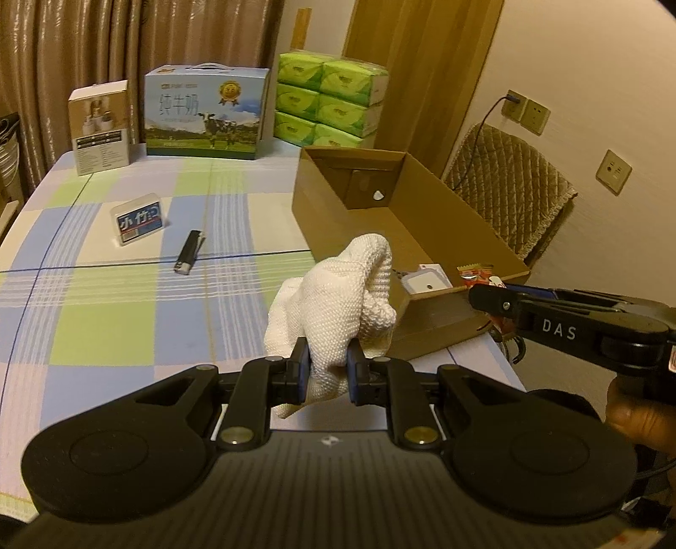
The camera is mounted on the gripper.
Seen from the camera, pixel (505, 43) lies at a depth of 71.3 cm.
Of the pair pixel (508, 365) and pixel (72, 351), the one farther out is pixel (508, 365).
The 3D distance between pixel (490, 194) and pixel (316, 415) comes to 83.3 cm.
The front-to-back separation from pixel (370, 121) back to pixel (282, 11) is 41.1 cm.
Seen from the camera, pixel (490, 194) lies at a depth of 85.3 cm.
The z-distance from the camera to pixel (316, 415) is 30.6 cm.
